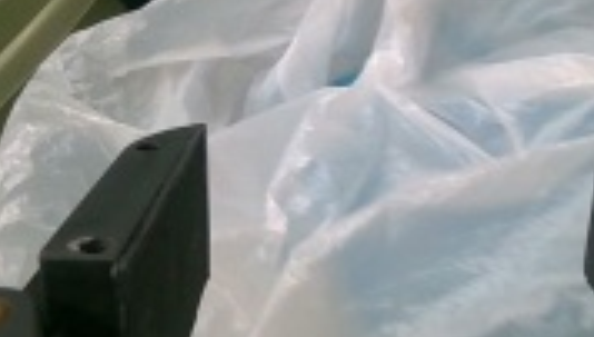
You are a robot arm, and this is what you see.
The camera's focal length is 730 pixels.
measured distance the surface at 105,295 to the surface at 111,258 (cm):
0.4
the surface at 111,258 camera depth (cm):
6.8
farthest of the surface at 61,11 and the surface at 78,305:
surface at 61,11
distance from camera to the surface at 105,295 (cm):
6.9
